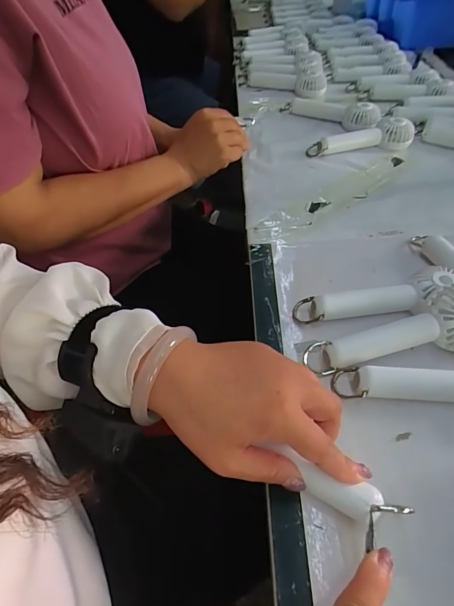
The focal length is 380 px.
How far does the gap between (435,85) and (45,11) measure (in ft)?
2.048

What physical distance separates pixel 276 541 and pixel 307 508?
0.029 meters

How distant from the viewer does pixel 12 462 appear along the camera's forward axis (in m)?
0.172

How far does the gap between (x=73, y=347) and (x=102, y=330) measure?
32 millimetres

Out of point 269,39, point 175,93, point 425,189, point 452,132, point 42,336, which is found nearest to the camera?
point 42,336

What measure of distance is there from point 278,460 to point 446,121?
0.600 metres

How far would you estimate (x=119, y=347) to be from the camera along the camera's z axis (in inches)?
9.49

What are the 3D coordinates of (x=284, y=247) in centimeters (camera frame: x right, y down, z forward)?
(6.7, -6.4, 43.9)

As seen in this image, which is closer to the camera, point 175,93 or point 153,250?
point 153,250

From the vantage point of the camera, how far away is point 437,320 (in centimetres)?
32.1

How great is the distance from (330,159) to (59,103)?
0.372 metres

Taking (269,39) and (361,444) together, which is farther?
(269,39)

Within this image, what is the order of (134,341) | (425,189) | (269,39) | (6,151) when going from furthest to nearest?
1. (269,39)
2. (425,189)
3. (6,151)
4. (134,341)

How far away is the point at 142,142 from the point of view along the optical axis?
499 millimetres

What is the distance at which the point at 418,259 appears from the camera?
42.1 cm

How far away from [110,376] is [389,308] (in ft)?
0.854

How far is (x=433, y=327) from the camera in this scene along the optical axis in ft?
1.055

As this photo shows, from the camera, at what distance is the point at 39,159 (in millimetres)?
383

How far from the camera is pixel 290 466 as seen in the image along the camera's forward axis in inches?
9.79

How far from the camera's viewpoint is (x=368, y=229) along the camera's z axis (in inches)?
17.79

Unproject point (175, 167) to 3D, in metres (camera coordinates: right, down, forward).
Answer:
(-0.069, -0.182, 0.513)

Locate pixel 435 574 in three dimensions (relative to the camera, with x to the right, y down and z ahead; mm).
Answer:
(130, 170, 238)

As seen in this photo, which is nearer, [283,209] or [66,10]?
[66,10]
